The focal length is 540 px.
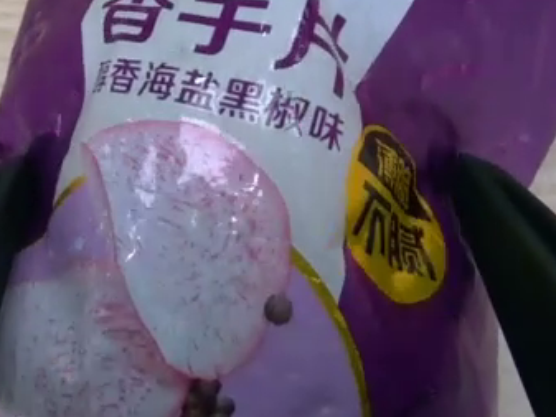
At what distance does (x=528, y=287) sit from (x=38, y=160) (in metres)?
0.097

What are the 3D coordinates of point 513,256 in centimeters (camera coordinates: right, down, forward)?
(4.0, 0.8, 10.0)

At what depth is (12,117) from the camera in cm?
11.5

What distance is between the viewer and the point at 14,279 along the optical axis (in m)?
0.096

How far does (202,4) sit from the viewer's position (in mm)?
96

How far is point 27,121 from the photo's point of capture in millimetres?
113

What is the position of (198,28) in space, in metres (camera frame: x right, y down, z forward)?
(-0.014, -0.032, 0.094)

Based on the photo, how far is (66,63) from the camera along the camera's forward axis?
0.356 feet

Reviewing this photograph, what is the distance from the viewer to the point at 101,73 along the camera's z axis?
3.79 inches

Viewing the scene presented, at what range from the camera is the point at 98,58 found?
0.323 ft

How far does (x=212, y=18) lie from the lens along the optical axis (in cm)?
9.5

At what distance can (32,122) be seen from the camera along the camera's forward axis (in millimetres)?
112

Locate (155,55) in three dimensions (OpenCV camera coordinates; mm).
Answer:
(-22, -27, 93)

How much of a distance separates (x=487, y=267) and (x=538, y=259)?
1.6 centimetres
